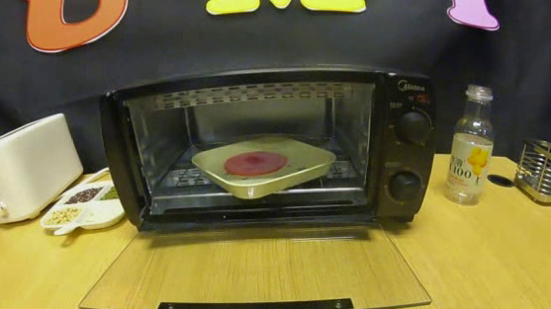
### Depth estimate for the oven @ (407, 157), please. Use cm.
roughly 29.2 cm

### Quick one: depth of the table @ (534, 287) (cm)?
roughly 21.0 cm

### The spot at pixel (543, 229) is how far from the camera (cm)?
roughly 30.9 cm

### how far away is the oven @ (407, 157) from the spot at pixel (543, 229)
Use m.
roughly 0.257 m

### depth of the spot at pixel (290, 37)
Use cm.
roughly 62.2 cm

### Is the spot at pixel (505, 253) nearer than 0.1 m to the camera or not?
nope

